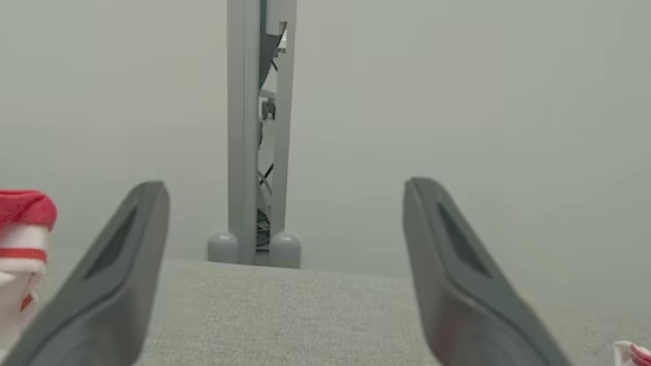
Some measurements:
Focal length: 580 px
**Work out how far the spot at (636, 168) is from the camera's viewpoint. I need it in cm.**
68 cm

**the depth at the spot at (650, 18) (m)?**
0.61 m

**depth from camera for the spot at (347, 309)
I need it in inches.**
15 in

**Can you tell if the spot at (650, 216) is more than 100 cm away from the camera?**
No

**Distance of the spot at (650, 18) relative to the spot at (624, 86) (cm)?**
7 cm

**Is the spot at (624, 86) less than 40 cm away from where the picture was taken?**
No

